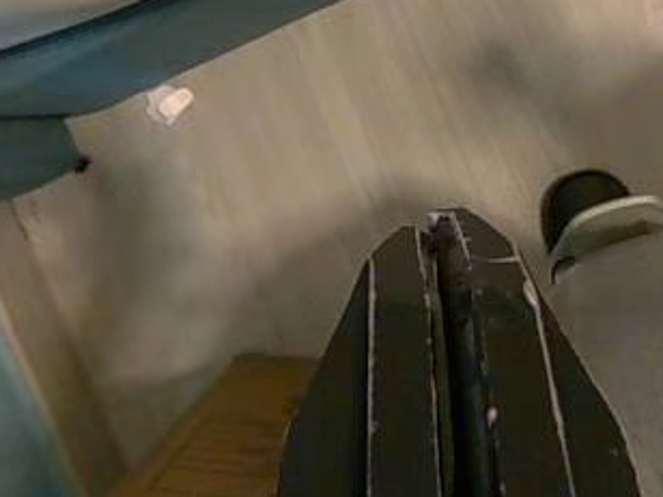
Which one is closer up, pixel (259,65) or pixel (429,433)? Pixel (429,433)
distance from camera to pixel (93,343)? 30.1 inches
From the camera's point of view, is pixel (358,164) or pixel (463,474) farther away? Pixel (358,164)
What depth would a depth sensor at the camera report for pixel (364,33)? 25.9 inches
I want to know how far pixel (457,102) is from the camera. 25.6 inches
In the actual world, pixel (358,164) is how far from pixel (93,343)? 11.0 inches
